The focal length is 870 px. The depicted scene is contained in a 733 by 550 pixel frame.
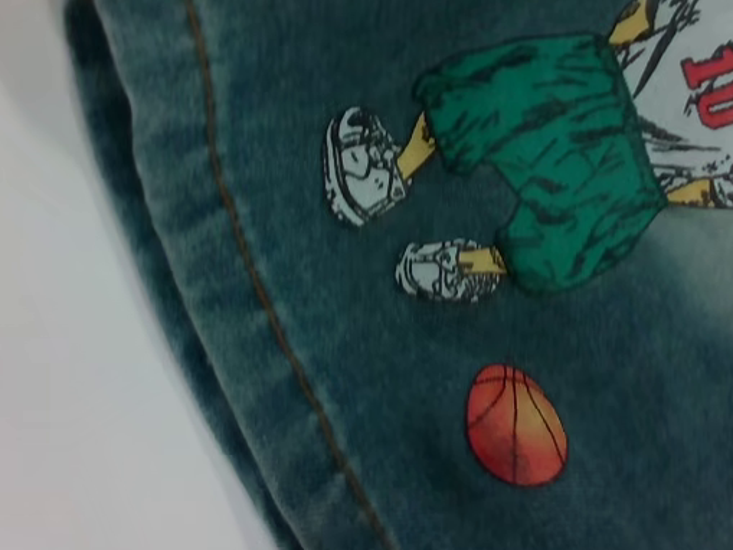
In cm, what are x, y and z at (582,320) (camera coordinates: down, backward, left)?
(1.1, -21.5, -5.2)

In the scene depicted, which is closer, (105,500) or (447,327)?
(105,500)

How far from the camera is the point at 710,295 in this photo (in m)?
0.232

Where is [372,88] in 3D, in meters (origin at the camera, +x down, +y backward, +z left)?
(-0.042, -0.196, -0.001)

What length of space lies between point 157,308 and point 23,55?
56 mm

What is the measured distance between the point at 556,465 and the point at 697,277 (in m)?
0.063

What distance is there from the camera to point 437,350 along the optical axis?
0.199m

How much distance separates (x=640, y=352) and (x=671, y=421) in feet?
0.063

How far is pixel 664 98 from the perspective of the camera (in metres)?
0.229

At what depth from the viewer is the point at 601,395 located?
0.708 ft

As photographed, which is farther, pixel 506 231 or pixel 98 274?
pixel 506 231

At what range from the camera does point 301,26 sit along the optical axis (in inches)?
7.00

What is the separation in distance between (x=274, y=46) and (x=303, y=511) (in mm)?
97

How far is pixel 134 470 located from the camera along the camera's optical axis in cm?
17.3

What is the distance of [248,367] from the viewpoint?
0.181 m

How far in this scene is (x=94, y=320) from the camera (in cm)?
17.2

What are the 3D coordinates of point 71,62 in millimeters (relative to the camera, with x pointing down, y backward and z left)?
(-42, -172, 59)

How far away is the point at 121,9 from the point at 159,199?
1.45 inches

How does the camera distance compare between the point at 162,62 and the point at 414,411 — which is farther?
the point at 414,411

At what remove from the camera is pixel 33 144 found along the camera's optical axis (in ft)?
0.554
